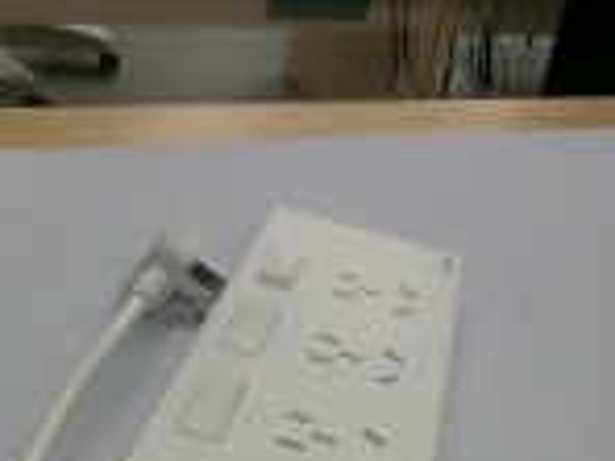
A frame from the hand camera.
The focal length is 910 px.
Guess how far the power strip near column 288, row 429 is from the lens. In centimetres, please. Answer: 27.2
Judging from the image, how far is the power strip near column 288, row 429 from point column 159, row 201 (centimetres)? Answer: 18.6
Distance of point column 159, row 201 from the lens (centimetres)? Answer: 42.9
